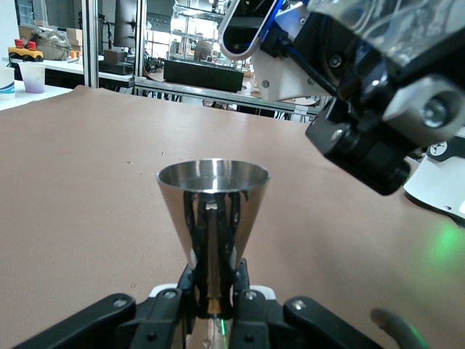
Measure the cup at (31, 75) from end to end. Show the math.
Actual size ≈ 9.5 cm
Edge pixels: (31, 62), (31, 92)
Size in the image = 92 - 62 = 30 px
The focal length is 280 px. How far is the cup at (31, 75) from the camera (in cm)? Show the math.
Distance from the camera = focal length × actual size / size in the image = 280 × 9.5 / 30 = 88.7 cm
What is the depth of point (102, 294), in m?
0.253
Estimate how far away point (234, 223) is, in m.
0.104
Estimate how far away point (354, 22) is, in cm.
14.6
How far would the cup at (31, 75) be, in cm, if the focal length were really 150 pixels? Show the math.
Distance from the camera = focal length × actual size / size in the image = 150 × 9.5 / 30 = 47.5 cm
